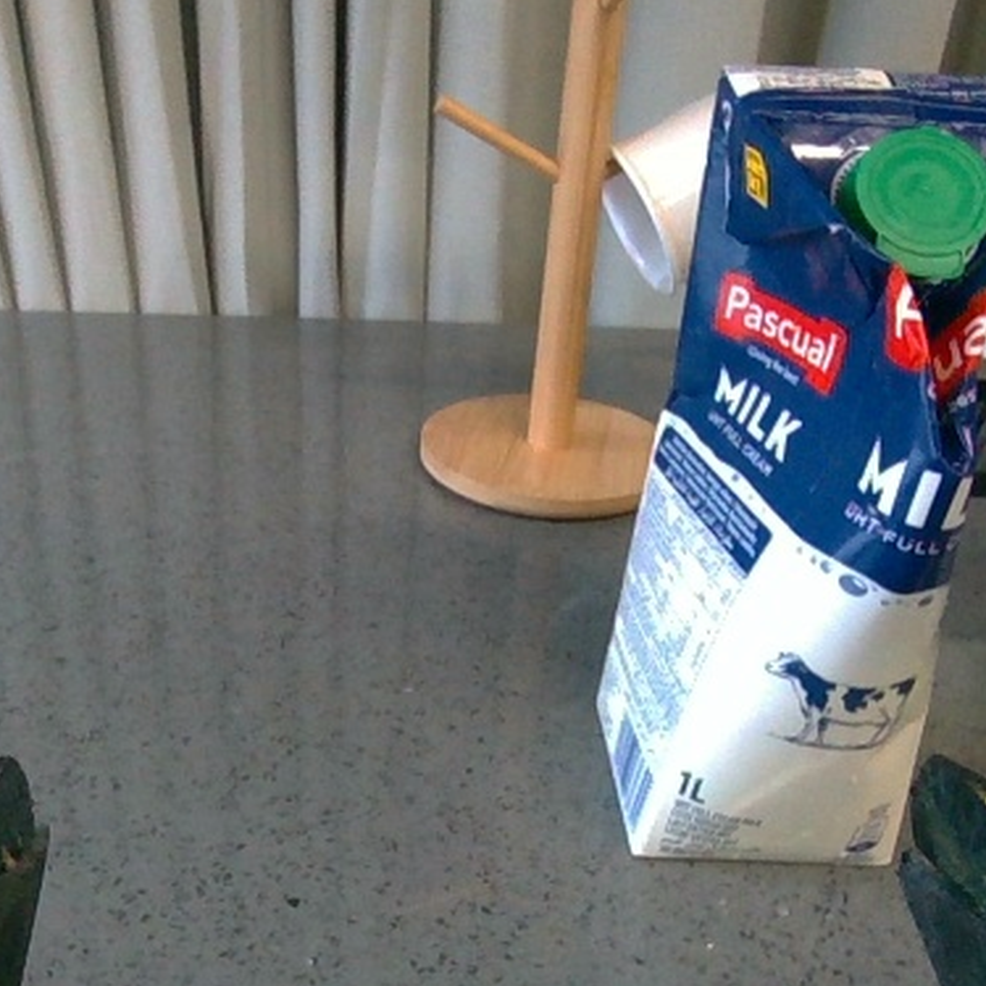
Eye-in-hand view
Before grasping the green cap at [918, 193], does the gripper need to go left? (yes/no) no
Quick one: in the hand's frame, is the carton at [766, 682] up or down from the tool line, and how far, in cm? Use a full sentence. The up/down move of the end effector in its own frame that lines it up with the carton at [766, 682] is 8.2 centimeters down.
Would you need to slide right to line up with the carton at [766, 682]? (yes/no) yes
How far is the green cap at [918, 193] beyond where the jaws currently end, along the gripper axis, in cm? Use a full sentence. Moving straight along its axis, the tool tip reaches the level of the green cap at [918, 193] after 14.7 centimeters.
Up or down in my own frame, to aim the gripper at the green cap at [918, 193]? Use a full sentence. In the end effector's frame, the vertical direction toward the green cap at [918, 193] is up.
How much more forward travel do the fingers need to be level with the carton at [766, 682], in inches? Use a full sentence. Moving straight along its axis, the tool tip reaches the level of the carton at [766, 682] after 4.9 inches.
